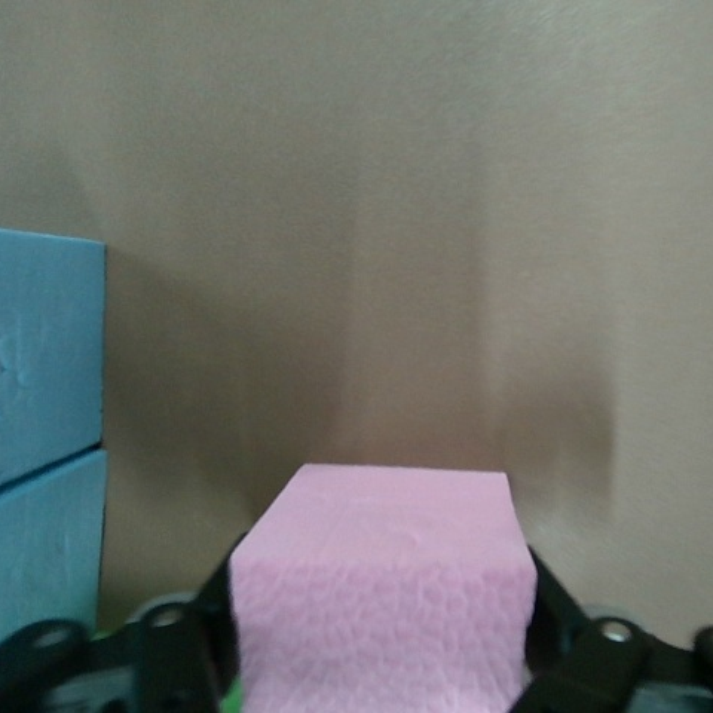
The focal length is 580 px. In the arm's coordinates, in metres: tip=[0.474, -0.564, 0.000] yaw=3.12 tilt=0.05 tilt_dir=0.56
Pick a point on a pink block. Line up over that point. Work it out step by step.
Pink block: at (383, 580)
Where the gripper would land: (387, 580)
Error right in the picture ≈ 0.005 m
Error up in the picture ≈ 0.027 m
Picture right, in the arm's axes = (cos(yaw), sin(yaw)) = (cos(3.12), sin(3.12)) = (-1.000, 0.022)
Picture up, in the arm's axes = (-sin(yaw), cos(yaw)) = (-0.022, -1.000)
Move = error right × picture right + error up × picture up = 0.005 × (-1.000, 0.022) + 0.027 × (-0.022, -1.000) = (-0.006, -0.027) m
Target = tip + move = (0.474, -0.564) + (-0.006, -0.027) = (0.468, -0.591) m
Distance to move = √((-0.006)² + (-0.027)²) = 0.028 m
Lined up to begin with (within 0.02 m)? 0.028 ≥ 0.02, so no
